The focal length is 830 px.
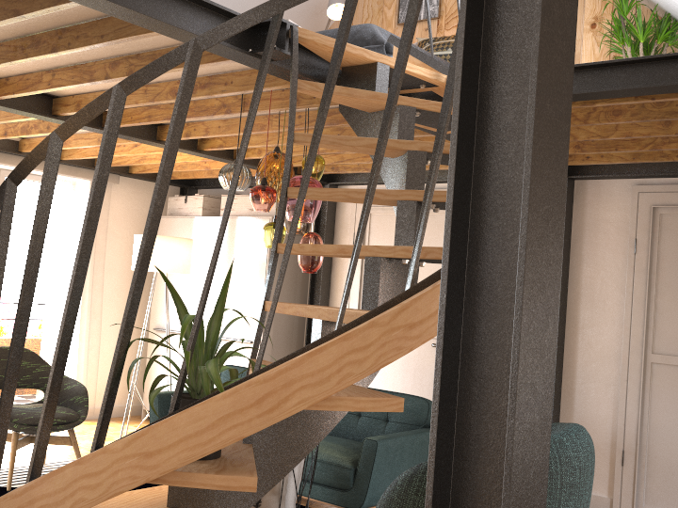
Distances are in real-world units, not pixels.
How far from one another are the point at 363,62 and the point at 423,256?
134 centimetres

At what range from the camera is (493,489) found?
4.18 feet

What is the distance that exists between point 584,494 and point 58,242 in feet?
18.8

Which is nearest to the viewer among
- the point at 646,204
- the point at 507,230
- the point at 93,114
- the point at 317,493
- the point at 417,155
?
the point at 507,230

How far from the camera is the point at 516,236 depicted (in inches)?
50.5

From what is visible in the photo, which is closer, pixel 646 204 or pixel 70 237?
pixel 646 204

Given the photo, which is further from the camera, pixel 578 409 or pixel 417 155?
pixel 578 409

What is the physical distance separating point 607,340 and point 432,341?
1.43 meters

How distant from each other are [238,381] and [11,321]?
5.85 m

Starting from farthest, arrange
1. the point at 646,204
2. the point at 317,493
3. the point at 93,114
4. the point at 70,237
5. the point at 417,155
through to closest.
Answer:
the point at 70,237
the point at 646,204
the point at 317,493
the point at 417,155
the point at 93,114

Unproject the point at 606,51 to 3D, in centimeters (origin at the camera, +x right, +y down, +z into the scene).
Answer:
(195, -148, 612)

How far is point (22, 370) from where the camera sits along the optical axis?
5.81 meters

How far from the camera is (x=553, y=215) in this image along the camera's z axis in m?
1.28

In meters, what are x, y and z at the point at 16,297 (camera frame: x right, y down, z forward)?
(-2.93, 0.40, 7.49)

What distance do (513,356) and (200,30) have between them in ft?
8.15

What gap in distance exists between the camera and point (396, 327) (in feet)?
7.62

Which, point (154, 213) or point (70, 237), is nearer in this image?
point (154, 213)

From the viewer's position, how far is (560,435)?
3.01 meters

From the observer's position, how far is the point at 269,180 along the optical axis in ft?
15.3

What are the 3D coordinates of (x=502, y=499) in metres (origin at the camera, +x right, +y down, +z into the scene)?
(0.23, 0.35, 1.20)

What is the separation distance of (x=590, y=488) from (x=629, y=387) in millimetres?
2943

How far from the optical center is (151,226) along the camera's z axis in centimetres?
231

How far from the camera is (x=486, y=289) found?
1307 mm
